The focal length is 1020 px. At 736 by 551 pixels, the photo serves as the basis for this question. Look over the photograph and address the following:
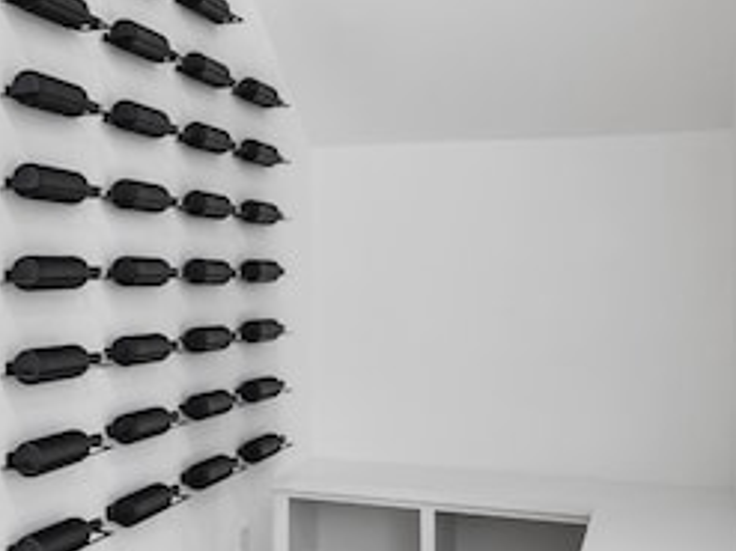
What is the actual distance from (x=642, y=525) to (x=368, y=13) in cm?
161

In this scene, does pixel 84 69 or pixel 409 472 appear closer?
pixel 84 69

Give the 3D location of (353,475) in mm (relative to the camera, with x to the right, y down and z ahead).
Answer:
(-56, 653, 3330)

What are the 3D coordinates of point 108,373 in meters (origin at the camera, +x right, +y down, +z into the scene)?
(-0.59, 0.22, 2.24)

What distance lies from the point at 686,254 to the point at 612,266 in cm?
22

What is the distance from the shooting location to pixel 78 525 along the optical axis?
1.99 metres

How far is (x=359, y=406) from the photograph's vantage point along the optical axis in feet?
11.7

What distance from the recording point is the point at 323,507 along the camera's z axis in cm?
359

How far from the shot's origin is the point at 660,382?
3.32 m

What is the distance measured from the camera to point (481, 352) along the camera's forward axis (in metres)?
3.48

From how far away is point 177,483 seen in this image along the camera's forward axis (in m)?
2.54

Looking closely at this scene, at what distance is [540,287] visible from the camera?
135 inches

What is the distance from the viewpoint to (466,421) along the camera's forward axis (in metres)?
3.49

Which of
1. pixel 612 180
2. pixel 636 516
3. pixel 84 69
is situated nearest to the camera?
pixel 84 69

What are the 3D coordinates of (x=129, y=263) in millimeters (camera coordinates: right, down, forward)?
(-535, -26, 2227)

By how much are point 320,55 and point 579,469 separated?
61.7 inches

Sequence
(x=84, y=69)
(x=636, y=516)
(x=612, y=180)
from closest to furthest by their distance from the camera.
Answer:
(x=84, y=69) < (x=636, y=516) < (x=612, y=180)

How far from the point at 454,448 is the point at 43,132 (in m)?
1.98

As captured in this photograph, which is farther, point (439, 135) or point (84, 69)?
point (439, 135)

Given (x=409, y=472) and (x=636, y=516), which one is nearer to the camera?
(x=636, y=516)

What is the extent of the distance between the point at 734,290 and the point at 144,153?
183 centimetres

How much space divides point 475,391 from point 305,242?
0.77 metres

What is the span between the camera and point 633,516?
2836 mm
